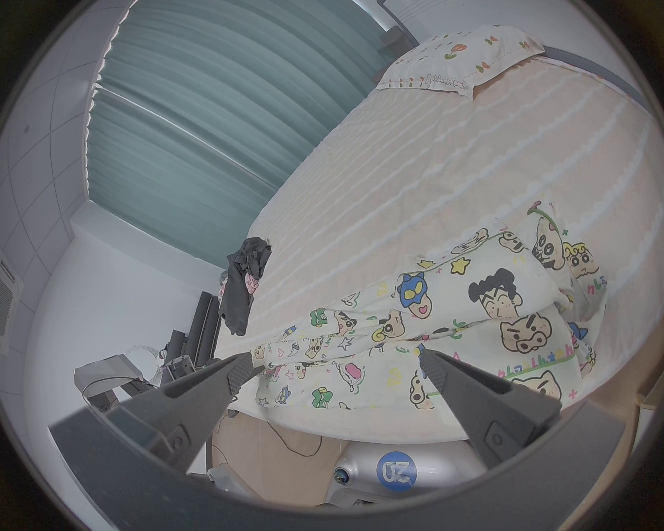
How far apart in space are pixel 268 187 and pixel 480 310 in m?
1.881

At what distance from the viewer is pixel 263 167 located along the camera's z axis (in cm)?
147.6

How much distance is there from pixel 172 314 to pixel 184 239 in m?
1.013

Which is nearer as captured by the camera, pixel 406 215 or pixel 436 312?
pixel 436 312

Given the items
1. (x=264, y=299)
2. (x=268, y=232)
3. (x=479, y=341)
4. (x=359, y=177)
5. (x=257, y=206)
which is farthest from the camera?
(x=257, y=206)

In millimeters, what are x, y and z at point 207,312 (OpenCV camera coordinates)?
(-1711, 637, 2121)

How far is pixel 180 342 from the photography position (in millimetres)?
1667

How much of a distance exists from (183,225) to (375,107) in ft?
7.867

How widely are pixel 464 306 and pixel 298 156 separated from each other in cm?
170.0

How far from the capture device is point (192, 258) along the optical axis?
7.331 ft

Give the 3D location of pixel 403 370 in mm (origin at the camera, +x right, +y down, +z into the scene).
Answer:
(83, 120, 181)

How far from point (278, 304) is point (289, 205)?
0.597 metres

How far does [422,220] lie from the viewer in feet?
0.878

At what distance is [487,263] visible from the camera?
0.139 m

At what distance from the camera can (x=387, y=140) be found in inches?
17.64

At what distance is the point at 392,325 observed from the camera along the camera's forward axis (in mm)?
197

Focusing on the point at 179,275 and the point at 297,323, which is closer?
the point at 297,323

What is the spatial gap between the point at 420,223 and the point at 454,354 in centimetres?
20.2

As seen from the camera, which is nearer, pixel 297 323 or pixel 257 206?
pixel 297 323

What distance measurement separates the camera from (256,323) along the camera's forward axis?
594 mm

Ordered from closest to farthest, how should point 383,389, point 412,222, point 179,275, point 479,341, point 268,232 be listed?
point 479,341 → point 383,389 → point 412,222 → point 268,232 → point 179,275

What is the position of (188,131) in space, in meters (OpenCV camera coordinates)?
(-1.263, -1.187, 1.067)

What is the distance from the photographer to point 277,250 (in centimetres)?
73.0
